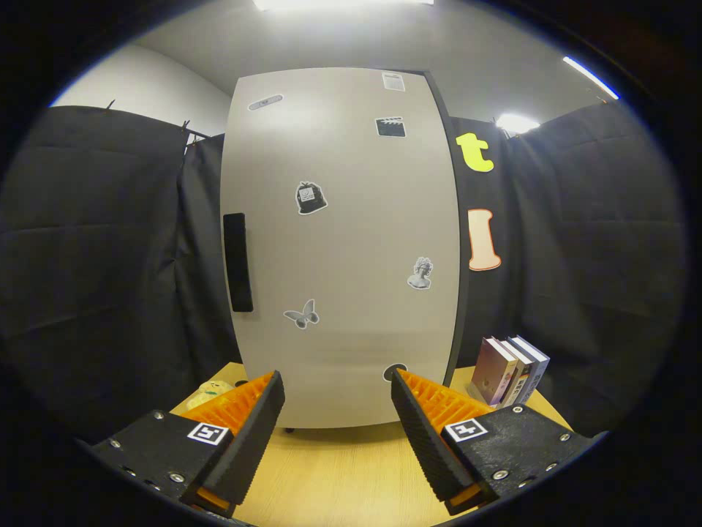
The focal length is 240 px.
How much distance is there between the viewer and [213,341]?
89.3cm

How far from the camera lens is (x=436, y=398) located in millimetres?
100

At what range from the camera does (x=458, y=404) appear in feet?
0.295

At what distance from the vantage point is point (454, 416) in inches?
3.13

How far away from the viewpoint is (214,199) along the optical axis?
0.921 m

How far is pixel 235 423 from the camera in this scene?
7.5cm

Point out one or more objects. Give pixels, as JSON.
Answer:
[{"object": "bust", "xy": [421, 274]}, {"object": "wooden table", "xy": [341, 476]}, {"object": "tall pale cabinet", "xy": [341, 241]}, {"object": "butterfly", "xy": [302, 315]}]

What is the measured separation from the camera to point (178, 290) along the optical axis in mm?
896
